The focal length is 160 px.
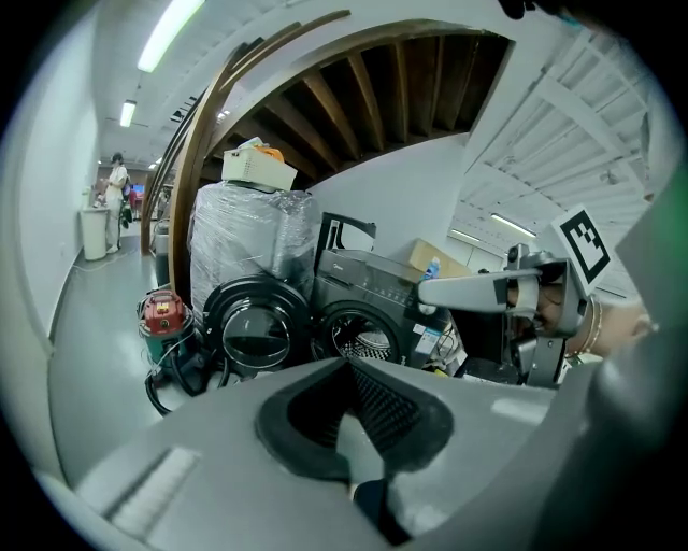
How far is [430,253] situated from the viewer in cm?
114.7

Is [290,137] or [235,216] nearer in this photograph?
[235,216]

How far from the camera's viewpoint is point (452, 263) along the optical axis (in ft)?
3.716

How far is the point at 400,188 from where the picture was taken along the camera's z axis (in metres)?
1.608

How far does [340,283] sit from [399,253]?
1.328m

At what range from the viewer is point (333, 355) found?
0.808m

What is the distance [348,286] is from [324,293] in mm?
131

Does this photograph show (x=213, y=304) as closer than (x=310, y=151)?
Yes

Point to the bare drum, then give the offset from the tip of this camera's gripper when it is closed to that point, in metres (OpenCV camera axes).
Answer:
[360, 336], offset (0.106, 0.393, 1.049)

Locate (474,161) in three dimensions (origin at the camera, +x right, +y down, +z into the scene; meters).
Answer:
(1.667, -1.478, 1.495)

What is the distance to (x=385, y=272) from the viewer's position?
0.596 metres

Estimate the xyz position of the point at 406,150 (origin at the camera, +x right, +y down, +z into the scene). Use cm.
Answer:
(67.0, -137.7, 144.1)

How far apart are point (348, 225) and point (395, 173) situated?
882 mm

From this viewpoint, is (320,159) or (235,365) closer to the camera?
(235,365)

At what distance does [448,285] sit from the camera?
0.125 m

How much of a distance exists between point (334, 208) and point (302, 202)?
1170 millimetres

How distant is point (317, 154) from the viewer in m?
1.296

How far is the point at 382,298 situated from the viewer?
0.612m
